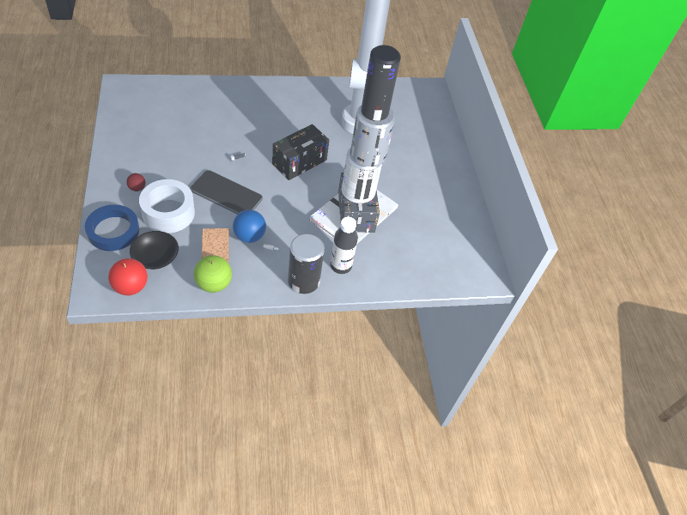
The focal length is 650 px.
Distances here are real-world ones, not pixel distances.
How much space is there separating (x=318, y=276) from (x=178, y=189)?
1.218ft

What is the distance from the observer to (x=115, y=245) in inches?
51.94

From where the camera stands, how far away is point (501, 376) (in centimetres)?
205.6

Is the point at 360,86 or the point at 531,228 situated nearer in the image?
the point at 531,228

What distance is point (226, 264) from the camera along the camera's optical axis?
126.9cm

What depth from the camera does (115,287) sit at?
1232 mm

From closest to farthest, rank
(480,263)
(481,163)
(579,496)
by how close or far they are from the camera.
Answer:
1. (480,263)
2. (481,163)
3. (579,496)

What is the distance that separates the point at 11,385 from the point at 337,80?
1.273 metres

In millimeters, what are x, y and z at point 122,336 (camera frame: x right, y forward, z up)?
(-682, 1993, -245)

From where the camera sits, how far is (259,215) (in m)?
1.346

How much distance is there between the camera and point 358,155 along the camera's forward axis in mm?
1268

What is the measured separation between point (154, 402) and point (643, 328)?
5.353 ft

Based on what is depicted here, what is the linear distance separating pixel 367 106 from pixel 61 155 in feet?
5.378

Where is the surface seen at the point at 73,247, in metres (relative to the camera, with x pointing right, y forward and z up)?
(-0.906, 2.167, 0.033)

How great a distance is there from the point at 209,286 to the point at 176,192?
26.7 cm

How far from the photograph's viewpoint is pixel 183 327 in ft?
6.678

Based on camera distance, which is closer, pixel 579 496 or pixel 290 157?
pixel 290 157

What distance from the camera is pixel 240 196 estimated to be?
1.442 meters

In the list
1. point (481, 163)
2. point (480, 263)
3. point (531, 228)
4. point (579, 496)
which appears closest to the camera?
point (531, 228)

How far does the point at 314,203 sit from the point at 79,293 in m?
0.530

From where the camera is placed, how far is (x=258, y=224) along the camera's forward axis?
1.334 metres

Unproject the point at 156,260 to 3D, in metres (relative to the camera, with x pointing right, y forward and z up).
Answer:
(-0.382, 1.323, -0.006)

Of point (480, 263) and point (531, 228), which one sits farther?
point (480, 263)
